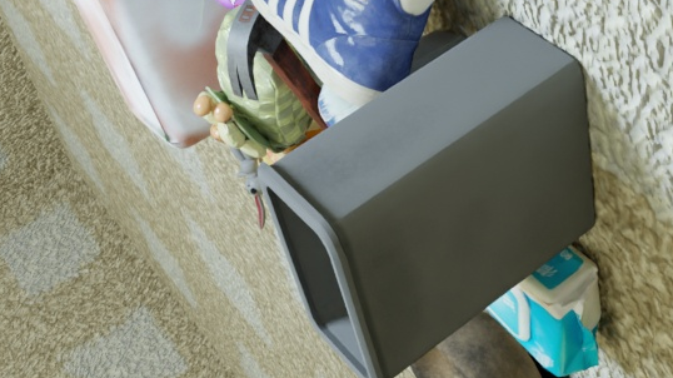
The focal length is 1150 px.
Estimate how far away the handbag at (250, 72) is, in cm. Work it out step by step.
Edge pixels: (221, 21), (316, 135)
True span ≈ 15.3 cm
Span in pixels = √((316 - 221)² + (135 - 21)²) = 148 px
Distance = focal length · true span / span in pixels = 1150 · 15.3 / 148 = 118.9 cm
